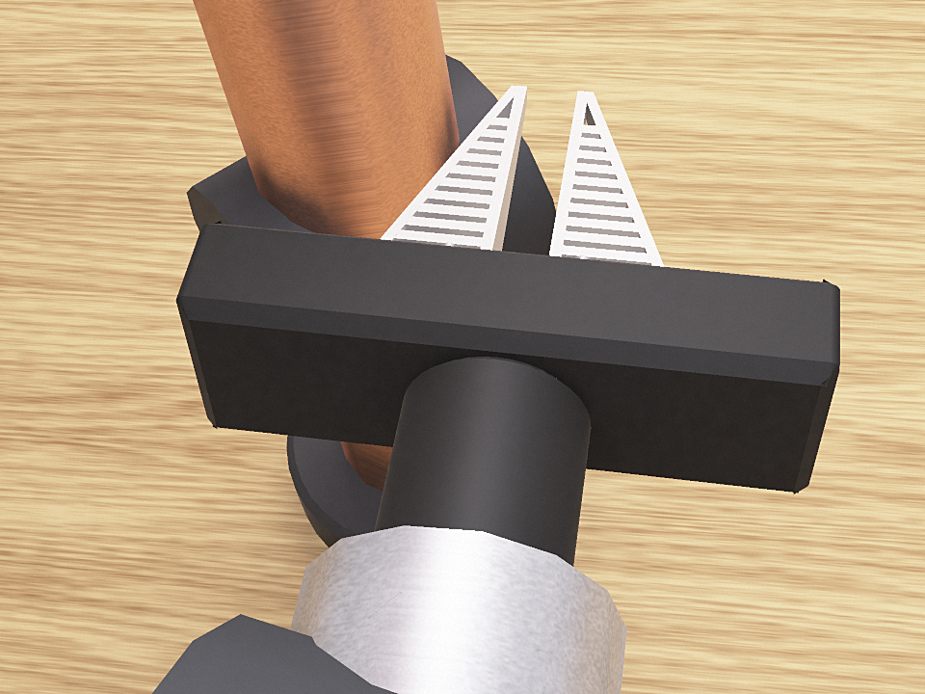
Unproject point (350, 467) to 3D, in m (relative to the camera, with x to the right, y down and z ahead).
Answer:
(-0.051, 0.055, 0.700)

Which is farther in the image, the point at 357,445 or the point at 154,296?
the point at 154,296

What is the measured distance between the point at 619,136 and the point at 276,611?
1.056 feet

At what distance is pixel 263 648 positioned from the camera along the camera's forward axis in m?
0.305

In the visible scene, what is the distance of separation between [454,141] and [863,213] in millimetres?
331

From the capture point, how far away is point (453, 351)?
36.7 centimetres

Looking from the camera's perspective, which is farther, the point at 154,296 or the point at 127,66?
the point at 127,66

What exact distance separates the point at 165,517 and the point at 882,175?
1.337 ft

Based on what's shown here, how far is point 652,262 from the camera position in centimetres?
39.7

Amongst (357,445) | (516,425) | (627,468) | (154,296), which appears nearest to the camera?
(516,425)

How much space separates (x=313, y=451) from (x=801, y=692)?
0.790 feet

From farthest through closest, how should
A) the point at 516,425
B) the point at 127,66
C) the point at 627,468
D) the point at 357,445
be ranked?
the point at 127,66 → the point at 357,445 → the point at 627,468 → the point at 516,425

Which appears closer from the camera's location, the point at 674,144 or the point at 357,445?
the point at 357,445

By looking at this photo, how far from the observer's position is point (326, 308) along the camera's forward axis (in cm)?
37.0

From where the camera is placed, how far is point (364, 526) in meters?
0.683

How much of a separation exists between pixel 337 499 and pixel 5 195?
0.997 feet

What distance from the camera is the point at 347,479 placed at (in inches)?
27.44

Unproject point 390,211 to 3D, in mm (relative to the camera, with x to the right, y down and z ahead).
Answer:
(-24, -46, 523)

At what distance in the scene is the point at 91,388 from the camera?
78.2 cm

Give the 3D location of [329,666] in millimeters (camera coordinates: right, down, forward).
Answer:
(-26, 63, 303)

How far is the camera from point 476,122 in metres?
0.550

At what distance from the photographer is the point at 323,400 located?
0.392 metres

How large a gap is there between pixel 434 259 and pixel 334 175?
0.135 meters
